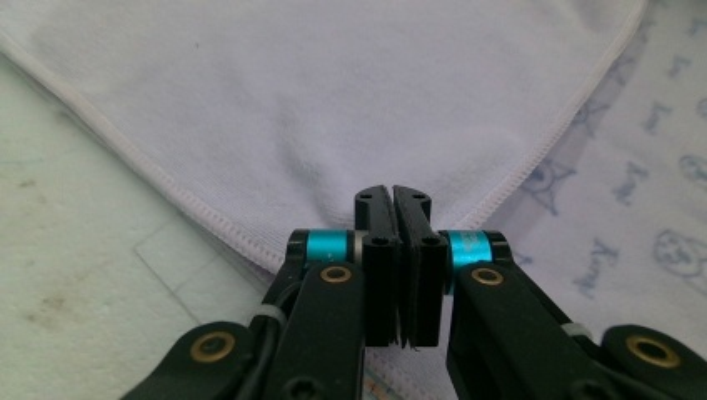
the point at column 434, row 149 camera distance (cm): 16.4
the point at column 64, row 189 depth (cm): 13.9
camera depth of the point at column 90, row 297 (cm): 11.8
